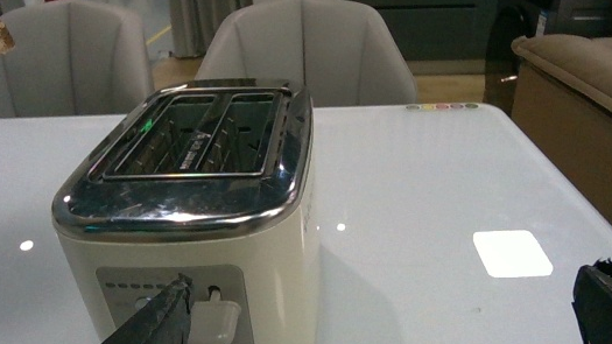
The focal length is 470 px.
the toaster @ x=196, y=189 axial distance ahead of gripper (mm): 154
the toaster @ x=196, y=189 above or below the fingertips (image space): above
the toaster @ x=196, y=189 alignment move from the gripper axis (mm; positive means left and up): +84, -71
